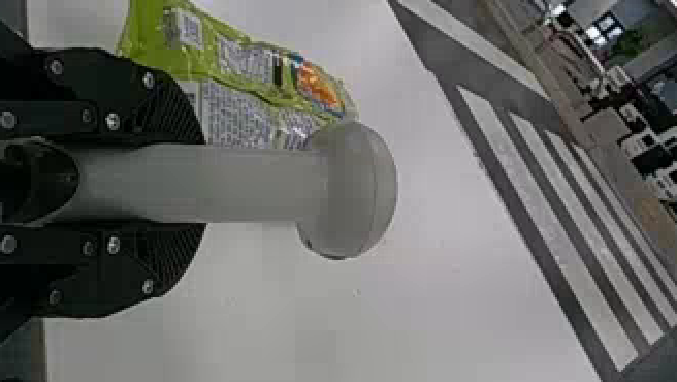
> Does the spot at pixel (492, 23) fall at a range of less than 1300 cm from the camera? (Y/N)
Y
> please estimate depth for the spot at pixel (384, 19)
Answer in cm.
roughly 79.0 cm
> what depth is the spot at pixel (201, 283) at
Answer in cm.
roughly 28.0 cm
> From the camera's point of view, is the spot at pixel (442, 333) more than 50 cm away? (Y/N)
N
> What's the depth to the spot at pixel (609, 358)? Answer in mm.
roughly 2658 mm
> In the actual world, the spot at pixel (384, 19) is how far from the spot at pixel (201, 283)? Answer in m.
roughly 0.648 m
